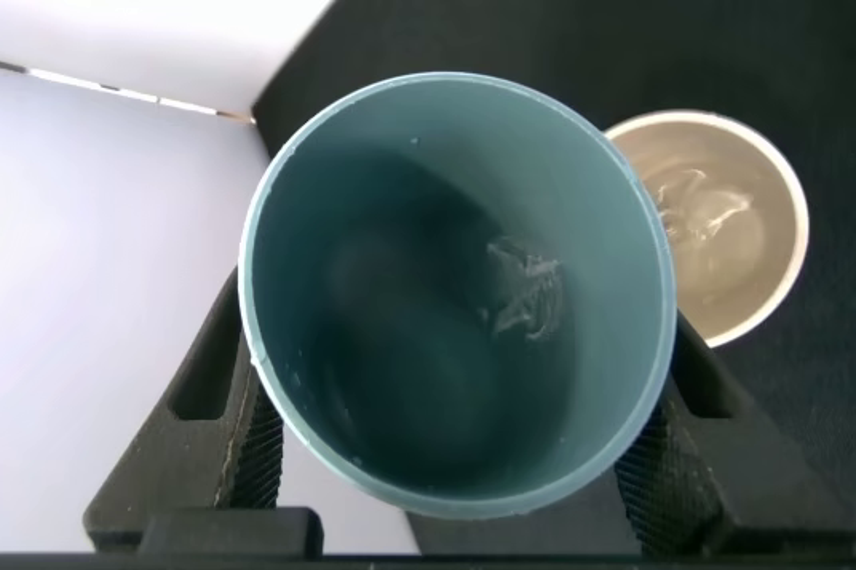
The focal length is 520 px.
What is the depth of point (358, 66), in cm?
39.2
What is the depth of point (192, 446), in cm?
7.6
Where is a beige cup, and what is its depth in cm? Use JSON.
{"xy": [752, 246], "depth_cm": 21.7}
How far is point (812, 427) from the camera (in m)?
0.227
